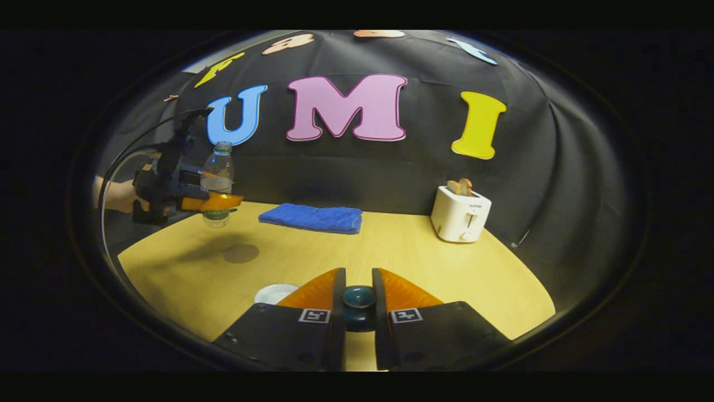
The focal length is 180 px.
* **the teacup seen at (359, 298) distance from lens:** 10.2 cm
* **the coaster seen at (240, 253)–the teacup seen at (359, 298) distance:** 41.2 cm
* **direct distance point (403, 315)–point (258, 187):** 76.5 cm
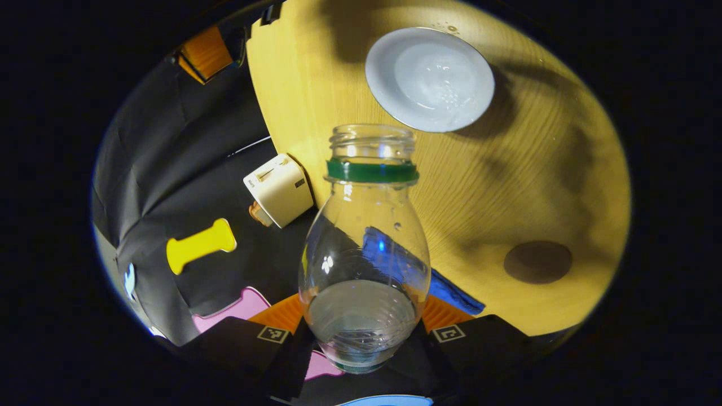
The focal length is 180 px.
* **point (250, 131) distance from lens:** 56.6 cm
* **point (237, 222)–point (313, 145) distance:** 38.8 cm
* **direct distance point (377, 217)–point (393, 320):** 5.4 cm
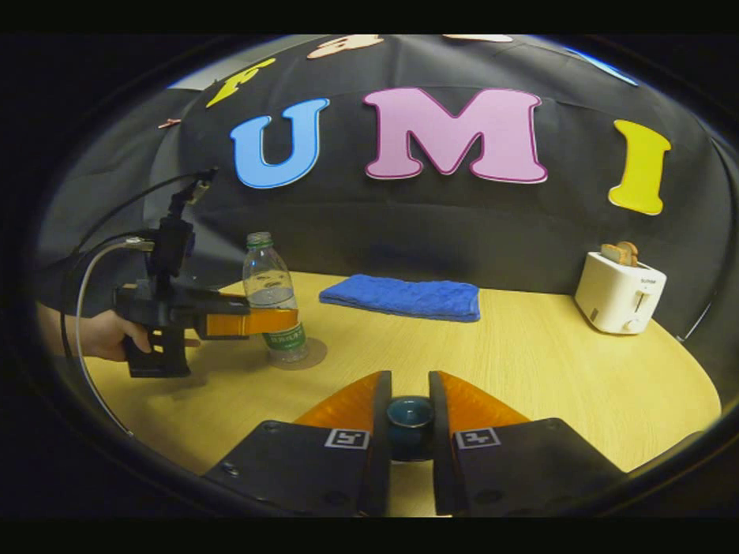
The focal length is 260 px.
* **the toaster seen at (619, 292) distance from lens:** 27.8 cm
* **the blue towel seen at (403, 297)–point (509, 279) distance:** 27.7 cm
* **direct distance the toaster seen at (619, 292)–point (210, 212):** 119.0 cm
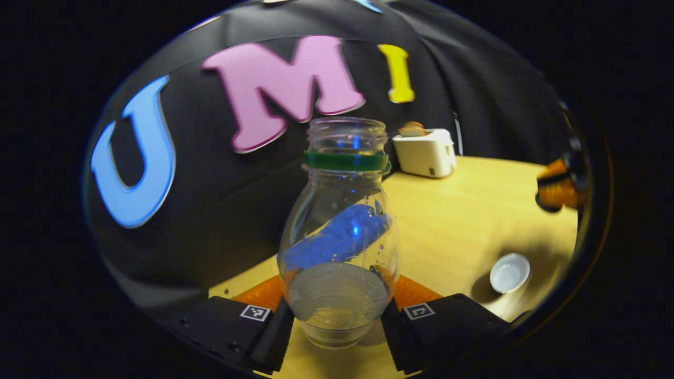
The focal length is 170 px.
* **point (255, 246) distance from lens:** 35.4 cm
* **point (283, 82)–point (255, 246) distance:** 41.8 cm
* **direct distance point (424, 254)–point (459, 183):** 29.1 cm
